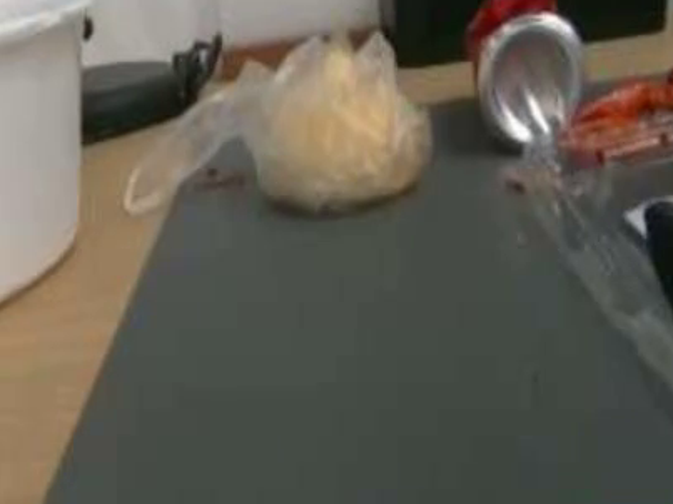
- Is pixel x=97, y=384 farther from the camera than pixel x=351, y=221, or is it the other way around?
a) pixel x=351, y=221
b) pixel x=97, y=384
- a
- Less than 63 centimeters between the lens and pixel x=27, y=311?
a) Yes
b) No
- a
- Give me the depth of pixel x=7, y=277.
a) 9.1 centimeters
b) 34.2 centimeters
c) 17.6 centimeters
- b
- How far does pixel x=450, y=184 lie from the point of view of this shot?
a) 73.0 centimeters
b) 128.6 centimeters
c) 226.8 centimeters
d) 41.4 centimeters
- d
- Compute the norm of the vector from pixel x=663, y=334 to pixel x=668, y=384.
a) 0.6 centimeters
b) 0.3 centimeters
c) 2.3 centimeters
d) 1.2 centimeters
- c
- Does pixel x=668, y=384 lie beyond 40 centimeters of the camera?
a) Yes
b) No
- b
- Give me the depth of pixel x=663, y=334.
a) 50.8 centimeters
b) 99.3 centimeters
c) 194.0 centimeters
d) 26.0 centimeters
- d
